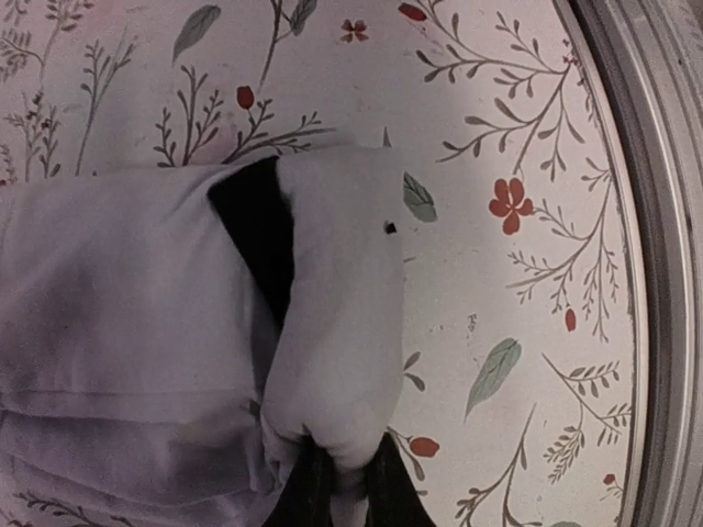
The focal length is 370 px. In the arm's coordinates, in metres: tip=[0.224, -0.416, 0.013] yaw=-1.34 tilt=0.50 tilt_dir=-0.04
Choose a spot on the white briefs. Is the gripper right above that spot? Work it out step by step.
White briefs: at (165, 329)
Where the gripper would land: (349, 447)
Gap right in the image ≈ -0.049 m
Gap up in the image ≈ 0.033 m
Image right, in the arm's axes = (cos(yaw), sin(yaw)) = (cos(-1.34), sin(-1.34)) = (0.229, -0.973)
Image up, in the arm's axes = (-sin(yaw), cos(yaw)) = (0.973, 0.229)
Move = gap right · image right + gap up · image up = -0.049 · (0.229, -0.973) + 0.033 · (0.973, 0.229) = (0.021, 0.055) m
New position = tip + move = (0.224, -0.416) + (0.021, 0.055) = (0.245, -0.361) m
Length of the move = √(0.021² + 0.055²) = 0.059 m
Lined up (within 0.02 m)? 0.059 ≥ 0.02, so no
